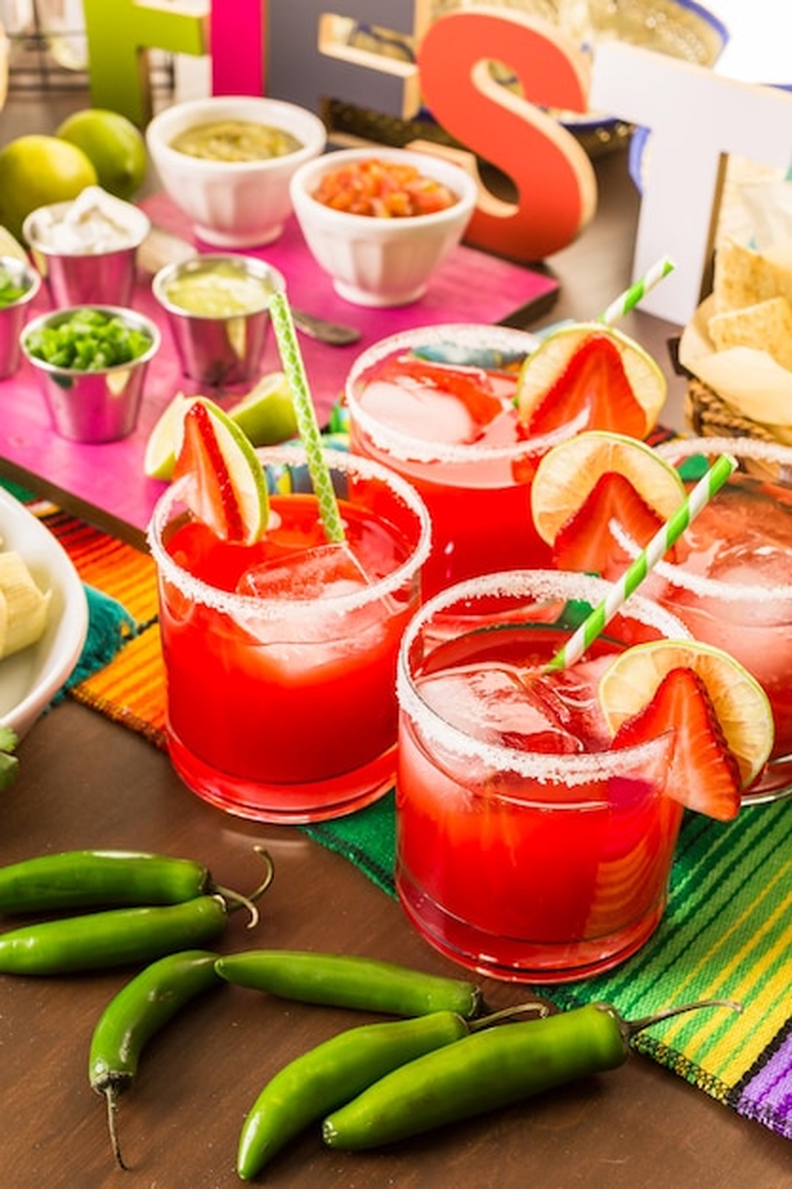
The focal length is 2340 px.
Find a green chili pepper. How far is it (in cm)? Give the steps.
Location: (490, 1074)
Endpoints: (323, 1131), (737, 1005)
Apparent span = √((737 - 323)² + (1131 - 1005)²) = 433 px
True span ≈ 11.9 cm
Distance = focal length · true span / apparent span = 2340 · 11.9 / 433 = 64.3 cm
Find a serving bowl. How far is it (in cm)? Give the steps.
Location: (382, 238)
Endpoints: (302, 232), (468, 223)
Apparent span = √((468 - 302)² + (232 - 223)²) = 166 px
True span ≈ 7.4 cm
Distance = focal length · true span / apparent span = 2340 · 7.4 / 166 = 104.3 cm
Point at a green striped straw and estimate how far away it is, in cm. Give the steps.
Location: (306, 416)
Endpoints: (274, 293), (337, 542)
Apparent span = √((337 - 274)² + (542 - 293)²) = 257 px
True span ≈ 8.0 cm
Distance = focal length · true span / apparent span = 2340 · 8.0 / 257 = 72.8 cm
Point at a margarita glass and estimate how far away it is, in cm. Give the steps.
Location: (527, 783)
Endpoints: (504, 574), (549, 981)
Apparent span = √((549 - 504)² + (981 - 574)²) = 409 px
True span ≈ 11.9 cm
Distance = focal length · true span / apparent span = 2340 · 11.9 / 409 = 68.1 cm
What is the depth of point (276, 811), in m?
0.74
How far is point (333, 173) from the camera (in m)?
1.06
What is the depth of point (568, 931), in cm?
68.3
